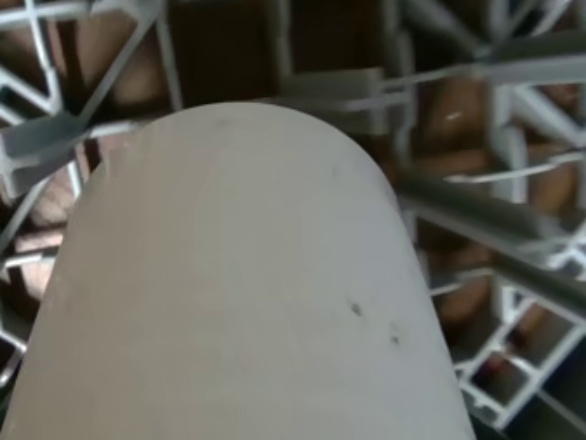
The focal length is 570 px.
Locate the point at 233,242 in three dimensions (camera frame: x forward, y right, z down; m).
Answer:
(0.083, -0.009, 0.003)

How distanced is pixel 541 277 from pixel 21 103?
0.185 metres

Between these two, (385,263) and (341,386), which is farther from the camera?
(385,263)

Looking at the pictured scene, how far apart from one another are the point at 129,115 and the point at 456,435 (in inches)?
5.98

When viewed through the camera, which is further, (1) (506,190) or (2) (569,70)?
(1) (506,190)

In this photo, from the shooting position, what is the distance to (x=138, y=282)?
79 mm

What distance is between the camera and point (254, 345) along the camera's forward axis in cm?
7.3

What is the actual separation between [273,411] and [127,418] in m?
0.018

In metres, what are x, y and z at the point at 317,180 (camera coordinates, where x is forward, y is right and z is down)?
(0.097, 0.004, -0.007)

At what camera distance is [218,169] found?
3.69 inches

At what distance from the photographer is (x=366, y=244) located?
92 millimetres

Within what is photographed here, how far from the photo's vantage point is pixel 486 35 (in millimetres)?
208

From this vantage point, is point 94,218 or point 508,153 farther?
point 508,153

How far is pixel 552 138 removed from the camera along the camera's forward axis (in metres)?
0.221

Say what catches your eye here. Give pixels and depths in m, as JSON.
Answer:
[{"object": "white cup", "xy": [239, 360], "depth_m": 0.071}]

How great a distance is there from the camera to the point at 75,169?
185mm

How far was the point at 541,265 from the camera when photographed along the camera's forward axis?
5.46 inches
